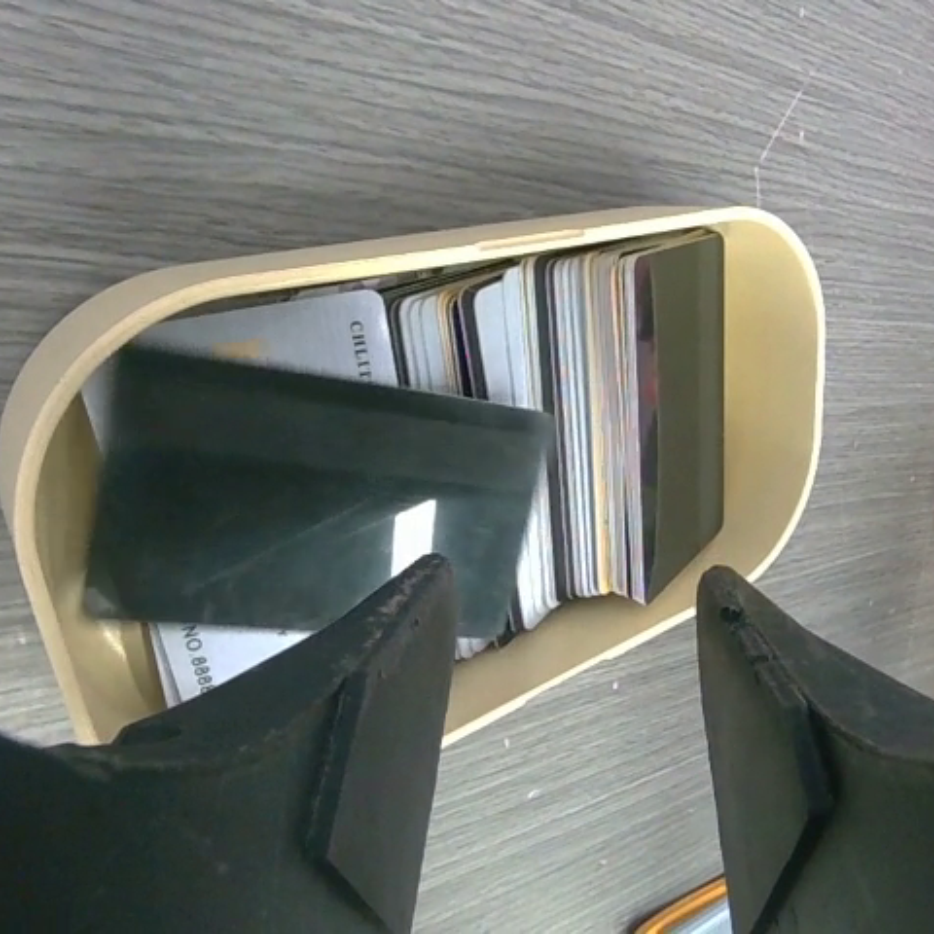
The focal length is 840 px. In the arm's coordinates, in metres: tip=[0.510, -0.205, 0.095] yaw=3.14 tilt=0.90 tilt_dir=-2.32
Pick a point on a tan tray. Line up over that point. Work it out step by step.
Tan tray: pixel (102, 656)
Where the gripper would land: (461, 525)
Error right in the picture: about -0.067 m
Error up in the picture: about -0.012 m
Picture right, in the arm's axes = (cos(yaw), sin(yaw)) = (cos(3.14), sin(3.14)) = (-1.000, 0.002)
Picture up, in the arm's axes = (-sin(yaw), cos(yaw)) = (-0.002, -1.000)
Move = error right * picture right + error up * picture up = -0.067 * (-1.000, 0.002) + (-0.012) * (-0.002, -1.000) = (0.067, 0.012) m
New position = tip + move = (0.510, -0.205) + (0.067, 0.012) = (0.577, -0.193) m
Length of the move = sqrt(0.067^2 + 0.012^2) = 0.068 m
Lined up already (within 0.02 m)? 0.068 >= 0.02, so no
